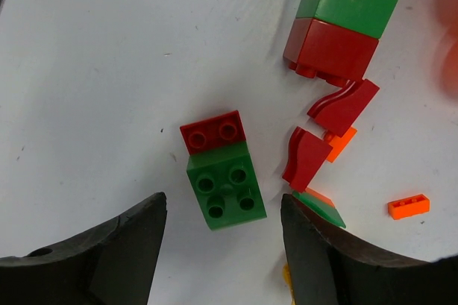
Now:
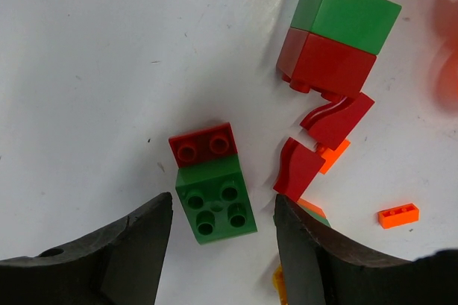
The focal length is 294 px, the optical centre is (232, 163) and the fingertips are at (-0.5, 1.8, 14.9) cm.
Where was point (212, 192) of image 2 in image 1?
[222, 175]
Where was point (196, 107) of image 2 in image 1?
[207, 97]
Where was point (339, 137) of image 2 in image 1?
[345, 124]
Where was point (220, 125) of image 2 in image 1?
[229, 113]
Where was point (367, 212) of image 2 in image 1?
[376, 203]
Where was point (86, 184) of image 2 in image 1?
[101, 174]
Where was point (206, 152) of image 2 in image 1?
[216, 138]
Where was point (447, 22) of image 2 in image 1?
[449, 10]
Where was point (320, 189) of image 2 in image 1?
[328, 178]
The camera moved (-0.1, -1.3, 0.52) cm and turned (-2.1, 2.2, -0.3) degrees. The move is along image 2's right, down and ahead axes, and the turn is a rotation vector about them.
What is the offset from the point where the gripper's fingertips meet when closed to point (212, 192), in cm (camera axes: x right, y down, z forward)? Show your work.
In image 1: (222, 175)
Lens distortion: small
With the camera's turn undone = (222, 175) rotated by (2.1, -2.2, 0.3) degrees = (211, 164)
Parallax in y = 164 - 192 = -28 px
Pixels from centre = 164 - 163 = 1 px
Depth = (focal length × move down - pixels from centre × move ahead) / parallax = (294 × (-1.3) - 1 × 0.52) / (-28) = (-382.2 - 0.52) / (-28) = -382.72 / (-28) = 13.7 cm
Right of the camera = (x - centre x) × depth / focal length = (212 - 232) × 13.7 / 294 = -0.9 cm
Down from the camera = (y - centre y) × depth / focal length = (192 - 163) × 13.7 / 294 = 1.4 cm
From the fingertips = (right, down, depth) - fingertips = (-0.9, 1.4, 13.7) - (-0.5, 1.8, 14.9) = (-0.4, -0.4, -1.2) cm
Between the fingers? maybe
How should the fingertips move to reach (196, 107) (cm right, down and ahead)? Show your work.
In image 1: (207, 97)
Lens distortion: small
With the camera's turn undone = (207, 97) rotated by (2.1, -2.2, 0.3) degrees = (196, 85)
Parallax in y = 85 - 107 = -22 px
Pixels from centre = 85 - 163 = -78 px
Depth = (focal length × move down - pixels from centre × move ahead) / parallax = (294 × (-1.3) - (-78) × 0.52) / (-22) = (-382.2 - (-40.56)) / (-22) = -341.64 / (-22) = 15.5 cm
Right of the camera = (x - centre x) × depth / focal length = (196 - 232) × 15.5 / 294 = -1.9 cm
Down from the camera = (y - centre y) × depth / focal length = (107 - 163) × 15.5 / 294 = -3.0 cm
From the fingertips = (right, down, depth) - fingertips = (-1.9, -3.0, 15.5) - (-0.5, 1.8, 14.9) = (-1.4, -4.8, 0.6) cm
Between the fingers? no
